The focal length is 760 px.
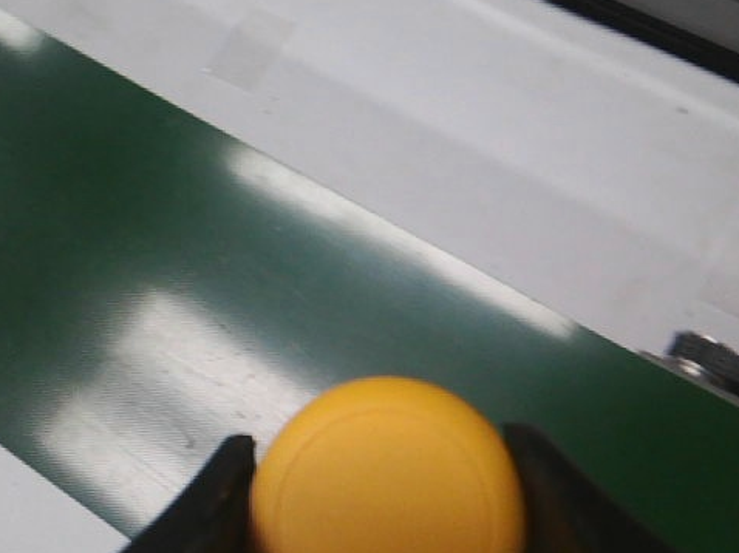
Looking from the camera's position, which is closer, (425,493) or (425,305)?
(425,493)

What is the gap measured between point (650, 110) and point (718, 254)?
0.08 metres

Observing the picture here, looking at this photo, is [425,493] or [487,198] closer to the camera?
[425,493]

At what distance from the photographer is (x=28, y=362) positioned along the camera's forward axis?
0.960 ft

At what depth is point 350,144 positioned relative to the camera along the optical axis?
15.13 inches

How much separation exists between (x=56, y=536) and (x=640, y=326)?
276mm

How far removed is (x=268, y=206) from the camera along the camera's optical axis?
302 millimetres

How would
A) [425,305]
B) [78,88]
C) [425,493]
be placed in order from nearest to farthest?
[425,493] → [425,305] → [78,88]

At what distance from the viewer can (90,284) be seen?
11.82 inches

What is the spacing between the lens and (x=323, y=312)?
0.29m

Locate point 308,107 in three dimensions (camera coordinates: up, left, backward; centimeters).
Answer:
(8.7, 3.1, -39.3)

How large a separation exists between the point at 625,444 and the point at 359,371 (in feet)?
0.31

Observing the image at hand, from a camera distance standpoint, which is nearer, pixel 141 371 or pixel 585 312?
pixel 141 371

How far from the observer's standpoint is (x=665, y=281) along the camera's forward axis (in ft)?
1.13

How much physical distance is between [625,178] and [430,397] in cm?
28.7

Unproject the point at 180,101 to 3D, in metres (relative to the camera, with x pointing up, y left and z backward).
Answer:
(0.092, 0.099, -0.403)

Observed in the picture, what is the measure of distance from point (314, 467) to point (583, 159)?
0.991ft

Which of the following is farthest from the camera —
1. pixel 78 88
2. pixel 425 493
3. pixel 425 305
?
pixel 78 88

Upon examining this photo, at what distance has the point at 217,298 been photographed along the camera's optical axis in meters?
0.29

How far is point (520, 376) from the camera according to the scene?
27.1 centimetres

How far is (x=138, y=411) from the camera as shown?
282mm

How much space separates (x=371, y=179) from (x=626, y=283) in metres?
0.13

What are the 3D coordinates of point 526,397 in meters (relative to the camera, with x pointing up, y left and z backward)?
(-0.043, -0.055, -0.268)
